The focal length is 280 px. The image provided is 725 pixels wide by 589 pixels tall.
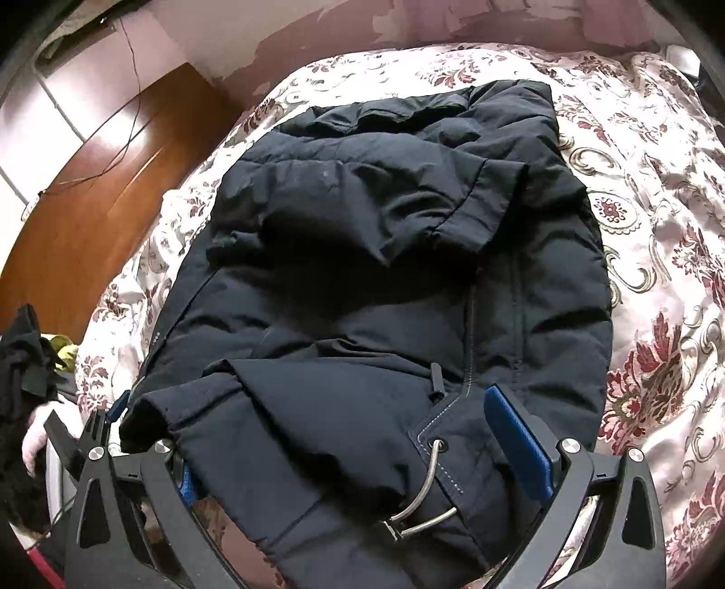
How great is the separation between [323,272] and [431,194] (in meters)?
0.12

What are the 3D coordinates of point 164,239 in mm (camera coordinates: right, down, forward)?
(-541, -180, 604)

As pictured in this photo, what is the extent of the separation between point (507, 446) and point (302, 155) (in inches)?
13.50

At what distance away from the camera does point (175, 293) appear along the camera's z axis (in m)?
0.31

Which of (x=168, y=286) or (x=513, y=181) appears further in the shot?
(x=168, y=286)

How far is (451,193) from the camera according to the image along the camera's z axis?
0.20m

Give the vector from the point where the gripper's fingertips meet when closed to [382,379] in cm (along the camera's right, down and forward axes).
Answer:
(1.0, 0.7, 3.0)

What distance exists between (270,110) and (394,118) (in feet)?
2.11

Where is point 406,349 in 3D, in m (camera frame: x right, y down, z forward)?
(0.029, 0.030, 0.192)

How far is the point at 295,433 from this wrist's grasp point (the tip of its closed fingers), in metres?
0.04

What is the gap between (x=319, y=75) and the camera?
67.6 cm

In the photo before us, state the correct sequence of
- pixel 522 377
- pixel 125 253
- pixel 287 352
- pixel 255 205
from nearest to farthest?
pixel 522 377 → pixel 287 352 → pixel 255 205 → pixel 125 253

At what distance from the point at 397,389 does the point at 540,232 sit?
0.511ft

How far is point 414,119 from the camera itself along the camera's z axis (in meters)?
0.31

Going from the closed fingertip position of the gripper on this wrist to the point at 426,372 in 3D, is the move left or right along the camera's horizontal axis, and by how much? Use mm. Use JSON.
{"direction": "right", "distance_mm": 41}

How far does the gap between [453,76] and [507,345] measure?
495 mm

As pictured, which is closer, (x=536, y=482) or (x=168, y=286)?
(x=536, y=482)

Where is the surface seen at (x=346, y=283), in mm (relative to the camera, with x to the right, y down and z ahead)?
(-15, -19, 239)

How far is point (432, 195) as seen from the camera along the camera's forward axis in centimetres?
20.8

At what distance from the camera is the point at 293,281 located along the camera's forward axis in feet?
0.88

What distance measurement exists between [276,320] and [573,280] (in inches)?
9.87

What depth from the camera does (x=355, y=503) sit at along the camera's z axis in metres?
0.11

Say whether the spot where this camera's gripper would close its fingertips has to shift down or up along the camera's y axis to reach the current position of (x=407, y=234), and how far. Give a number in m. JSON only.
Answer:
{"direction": "up", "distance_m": 0.090}

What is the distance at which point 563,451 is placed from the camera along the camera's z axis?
61mm

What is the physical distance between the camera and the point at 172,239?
613 millimetres

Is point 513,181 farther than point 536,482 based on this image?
Yes

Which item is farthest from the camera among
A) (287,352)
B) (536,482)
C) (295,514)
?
(287,352)
